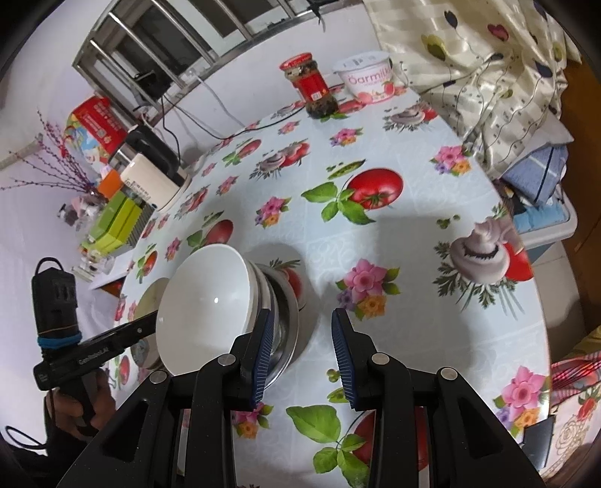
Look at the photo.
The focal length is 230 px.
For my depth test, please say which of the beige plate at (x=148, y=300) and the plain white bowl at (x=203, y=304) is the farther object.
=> beige plate
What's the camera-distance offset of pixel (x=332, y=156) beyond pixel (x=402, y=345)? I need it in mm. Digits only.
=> 157
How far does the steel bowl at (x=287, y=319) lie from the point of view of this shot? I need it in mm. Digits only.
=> 173
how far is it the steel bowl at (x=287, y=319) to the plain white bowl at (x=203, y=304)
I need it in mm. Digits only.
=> 84
